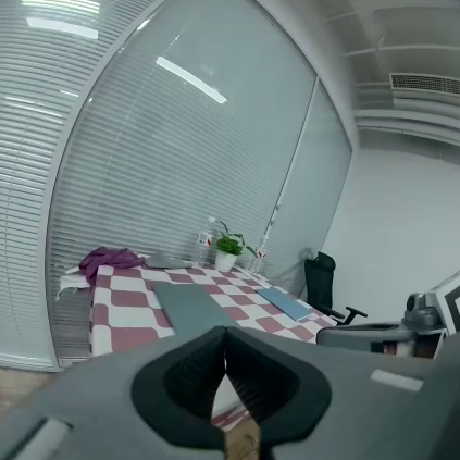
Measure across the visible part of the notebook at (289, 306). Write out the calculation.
Actual size ~ 21.6 cm
Edge pixels: (261, 289), (306, 317)
Apparent size = sqrt((306 - 261)**2 + (317 - 289)**2) = 53 px
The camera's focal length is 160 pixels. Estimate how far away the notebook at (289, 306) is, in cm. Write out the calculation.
Distance from the camera = focal length * actual size / apparent size = 160 * 21.6 / 53 = 65.2 cm
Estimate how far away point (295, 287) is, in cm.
172.9
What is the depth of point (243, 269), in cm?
96.2
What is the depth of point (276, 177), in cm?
96.5
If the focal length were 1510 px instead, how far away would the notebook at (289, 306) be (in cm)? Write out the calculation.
Distance from the camera = focal length * actual size / apparent size = 1510 * 21.6 / 53 = 615.4 cm
